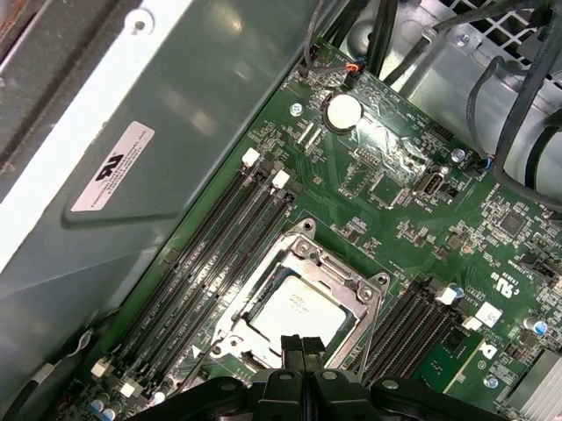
How far off is the cpu cover at <303, 254> from whoever took this picture? Answer: 20.4 cm
Compute the depth of the point at <551, 156> in camera coordinates. Answer: 21.8 cm
How far is the point at <111, 227> from me, looking through this camera? Answer: 12.6 cm
which is nearer, the point at <272, 78> or the point at <216, 400> Answer: the point at <216, 400>
what depth is the point at <312, 287> at Answer: 20.4 cm
Given the point at <133, 202> and the point at <291, 252>, return the one closer to the camera. Answer: the point at <133, 202>
